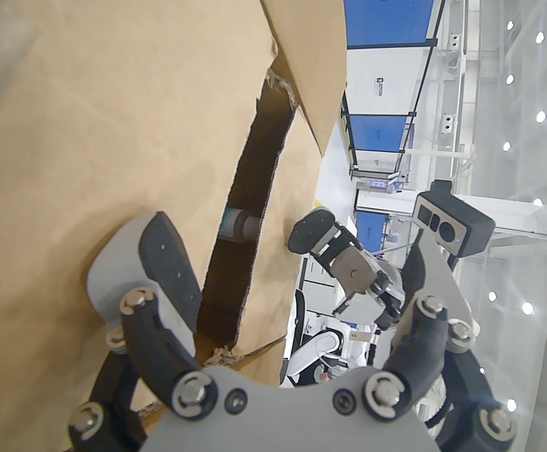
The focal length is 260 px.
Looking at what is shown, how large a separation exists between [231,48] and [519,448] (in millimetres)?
7172

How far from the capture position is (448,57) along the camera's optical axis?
16.043 feet

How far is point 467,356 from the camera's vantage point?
71 mm

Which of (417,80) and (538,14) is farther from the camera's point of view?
(538,14)

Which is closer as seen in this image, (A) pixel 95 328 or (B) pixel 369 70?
(A) pixel 95 328

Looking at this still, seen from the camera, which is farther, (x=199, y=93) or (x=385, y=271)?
(x=385, y=271)

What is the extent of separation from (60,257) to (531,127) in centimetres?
668.2

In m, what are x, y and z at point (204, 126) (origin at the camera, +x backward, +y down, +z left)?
(-0.134, -0.051, 0.035)

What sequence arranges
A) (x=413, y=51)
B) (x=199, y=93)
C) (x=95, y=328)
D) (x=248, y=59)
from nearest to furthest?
(x=95, y=328) < (x=199, y=93) < (x=248, y=59) < (x=413, y=51)

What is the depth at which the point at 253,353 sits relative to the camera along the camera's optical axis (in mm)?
247

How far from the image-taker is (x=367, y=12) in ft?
7.285

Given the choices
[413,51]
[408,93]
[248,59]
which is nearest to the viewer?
[248,59]

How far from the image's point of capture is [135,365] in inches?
2.77

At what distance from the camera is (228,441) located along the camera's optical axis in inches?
2.06

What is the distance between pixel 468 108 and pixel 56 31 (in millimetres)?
6926

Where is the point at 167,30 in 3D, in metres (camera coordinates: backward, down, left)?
(-0.101, -0.079, 0.043)

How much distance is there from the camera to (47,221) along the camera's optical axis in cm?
8.0

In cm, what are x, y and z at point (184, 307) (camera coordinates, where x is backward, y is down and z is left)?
(-9.9, 3.1, 3.3)

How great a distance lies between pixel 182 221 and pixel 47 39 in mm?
83

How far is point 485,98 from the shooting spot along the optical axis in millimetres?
4895

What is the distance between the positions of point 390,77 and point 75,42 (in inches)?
145.35

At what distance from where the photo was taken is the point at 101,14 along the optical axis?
0.259 ft

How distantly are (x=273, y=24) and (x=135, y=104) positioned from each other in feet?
0.392
